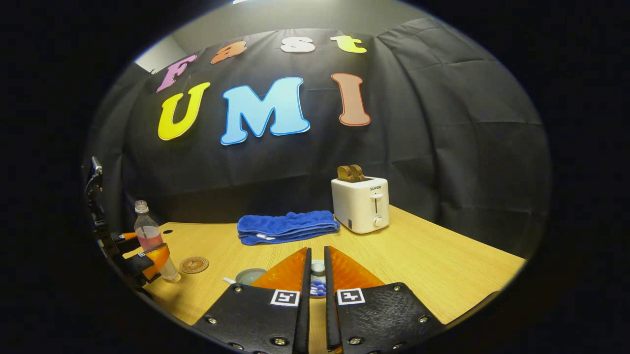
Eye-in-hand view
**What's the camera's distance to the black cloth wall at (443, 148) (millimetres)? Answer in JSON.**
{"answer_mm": 490}

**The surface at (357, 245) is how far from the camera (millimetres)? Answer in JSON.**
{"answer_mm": 366}

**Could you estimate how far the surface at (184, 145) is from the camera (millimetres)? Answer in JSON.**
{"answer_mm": 497}

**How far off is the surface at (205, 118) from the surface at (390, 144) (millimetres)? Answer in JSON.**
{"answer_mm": 848}

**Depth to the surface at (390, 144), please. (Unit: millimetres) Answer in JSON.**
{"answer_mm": 658}

